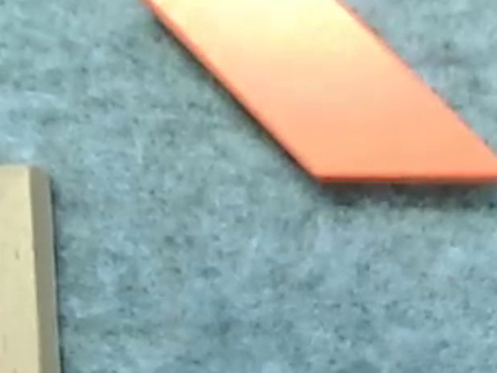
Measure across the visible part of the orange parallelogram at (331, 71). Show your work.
Real size ≈ 2.6 cm
Endpoints: (270, 135), (372, 30)
Apparent size = sqrt((372 - 270)^2 + (135 - 30)^2) = 146 px
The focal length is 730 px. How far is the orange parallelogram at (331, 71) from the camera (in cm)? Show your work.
Distance from the camera = focal length * real size / apparent size = 730 * 2.6 / 146 = 13.0 cm
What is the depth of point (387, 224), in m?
0.139
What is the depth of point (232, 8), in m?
0.132
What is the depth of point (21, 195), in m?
0.136
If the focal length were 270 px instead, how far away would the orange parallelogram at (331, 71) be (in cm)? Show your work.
Distance from the camera = focal length * real size / apparent size = 270 * 2.6 / 146 = 4.8 cm
